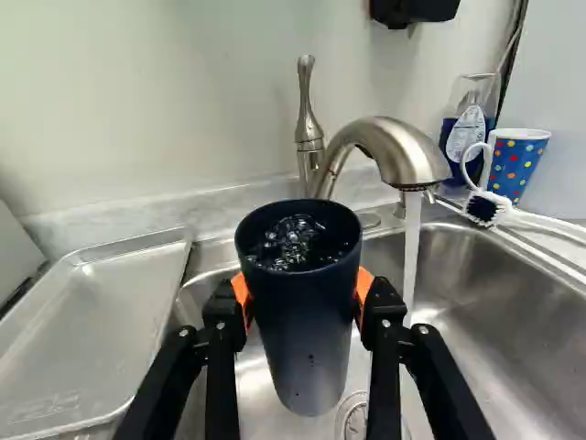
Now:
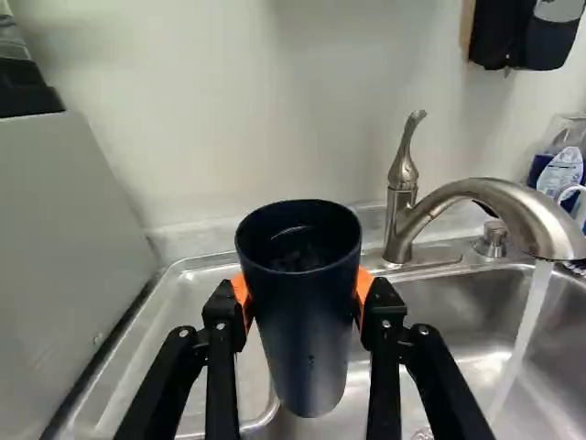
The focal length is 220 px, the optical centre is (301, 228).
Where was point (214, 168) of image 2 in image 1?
[100, 137]
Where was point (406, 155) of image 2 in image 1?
[308, 111]
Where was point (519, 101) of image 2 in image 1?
[425, 64]
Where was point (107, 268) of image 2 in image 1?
out of view
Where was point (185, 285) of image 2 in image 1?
[81, 279]
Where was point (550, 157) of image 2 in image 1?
[456, 118]
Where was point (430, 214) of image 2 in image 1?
[331, 171]
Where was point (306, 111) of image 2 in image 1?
[202, 67]
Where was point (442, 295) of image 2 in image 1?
[363, 260]
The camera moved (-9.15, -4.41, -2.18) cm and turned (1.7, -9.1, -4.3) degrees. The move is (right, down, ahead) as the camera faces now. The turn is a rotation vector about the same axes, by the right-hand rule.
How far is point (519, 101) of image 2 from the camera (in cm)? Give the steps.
Match in image 1: (425, 64)
Lens distortion: too large to triangulate
Depth by eye ~ 41.4 cm
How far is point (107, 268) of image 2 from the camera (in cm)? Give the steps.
Match in image 1: out of view, so can't triangulate
Depth by eye ~ 33.6 cm
